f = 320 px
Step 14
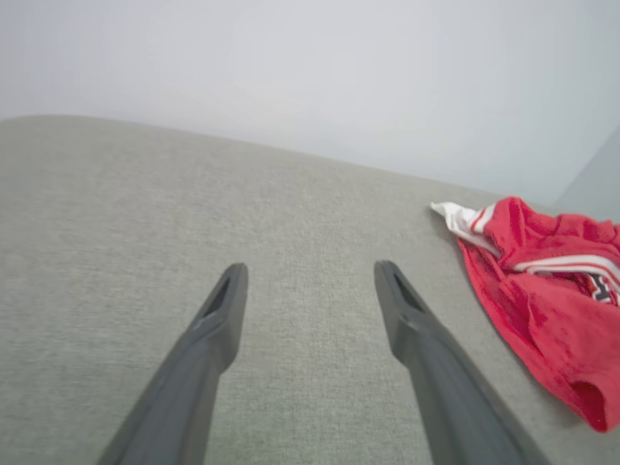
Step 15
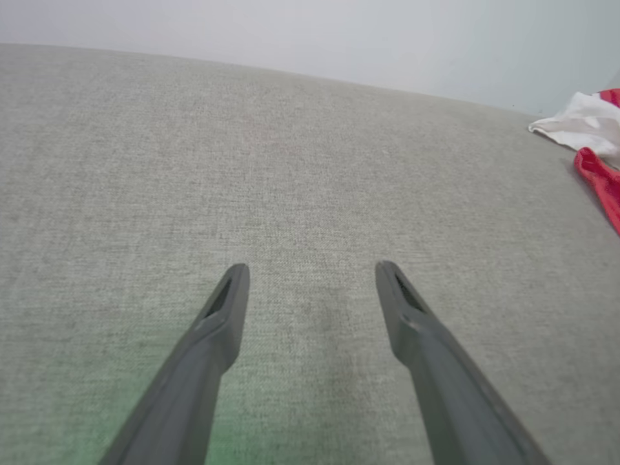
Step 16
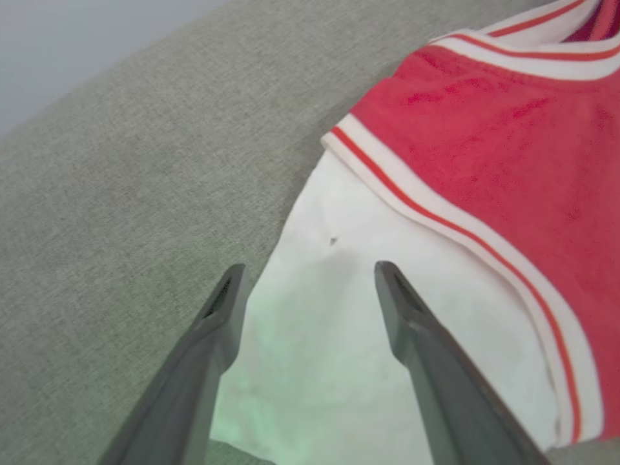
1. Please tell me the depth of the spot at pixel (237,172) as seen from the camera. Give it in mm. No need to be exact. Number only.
184
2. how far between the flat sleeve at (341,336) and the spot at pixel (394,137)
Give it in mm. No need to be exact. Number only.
114
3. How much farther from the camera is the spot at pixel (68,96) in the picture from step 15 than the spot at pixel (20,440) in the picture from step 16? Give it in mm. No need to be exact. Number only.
56
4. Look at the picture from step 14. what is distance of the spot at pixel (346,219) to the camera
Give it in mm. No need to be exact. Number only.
319
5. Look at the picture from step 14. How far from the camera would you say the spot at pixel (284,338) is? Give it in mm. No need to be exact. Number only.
210
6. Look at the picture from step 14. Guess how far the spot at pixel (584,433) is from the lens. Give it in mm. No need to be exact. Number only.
211
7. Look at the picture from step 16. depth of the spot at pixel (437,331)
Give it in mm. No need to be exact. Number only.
73
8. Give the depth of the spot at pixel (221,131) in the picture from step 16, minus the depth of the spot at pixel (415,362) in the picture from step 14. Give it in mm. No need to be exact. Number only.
117
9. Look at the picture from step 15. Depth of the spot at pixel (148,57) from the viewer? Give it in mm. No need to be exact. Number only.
274
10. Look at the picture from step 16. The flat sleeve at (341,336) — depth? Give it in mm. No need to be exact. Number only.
156
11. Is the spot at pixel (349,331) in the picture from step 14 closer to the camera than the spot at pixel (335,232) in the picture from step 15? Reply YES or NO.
NO
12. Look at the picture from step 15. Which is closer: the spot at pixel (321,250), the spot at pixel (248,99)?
spot at pixel (321,250)
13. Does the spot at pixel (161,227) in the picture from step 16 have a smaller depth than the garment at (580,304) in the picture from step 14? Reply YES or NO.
YES
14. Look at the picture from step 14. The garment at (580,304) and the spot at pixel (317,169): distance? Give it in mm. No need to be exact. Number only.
290
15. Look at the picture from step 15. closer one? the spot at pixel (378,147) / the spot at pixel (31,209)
spot at pixel (31,209)
